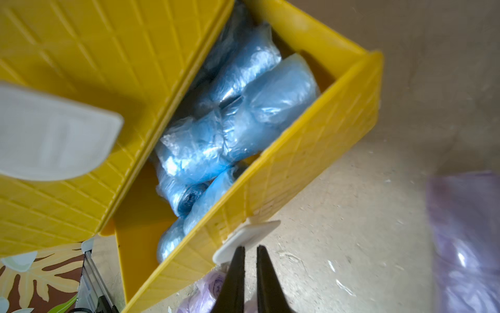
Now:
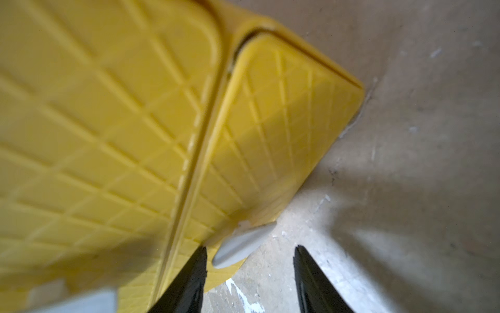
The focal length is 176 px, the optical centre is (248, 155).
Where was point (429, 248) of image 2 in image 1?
[344, 168]
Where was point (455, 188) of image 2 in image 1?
[355, 144]
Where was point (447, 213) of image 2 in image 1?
[352, 153]
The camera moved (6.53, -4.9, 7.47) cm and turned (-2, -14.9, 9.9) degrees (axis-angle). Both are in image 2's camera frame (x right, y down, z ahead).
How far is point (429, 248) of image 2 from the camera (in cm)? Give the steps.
Match in image 1: (344, 168)
Lens distortion: small, but non-square pixels can throw off triangulation
Estimated depth ≈ 7.0 cm
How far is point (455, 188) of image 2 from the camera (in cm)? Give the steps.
Match in image 1: (355, 144)
Lens distortion: small
Without the rotation = (355, 144) rotated by (2, 14.9, -9.9) degrees = (427, 107)
Parallax in y = 107 − 188 = -81 px
Pixels from centre = 107 − 155 = -48 px
Depth = (focal length × move down − pixels from centre × move ahead) / parallax = (176 × (-4.9) − (-48) × 7.47) / (-81) = (-862.4 − (-358.56)) / (-81) = -503.84 / (-81) = 6.2 cm
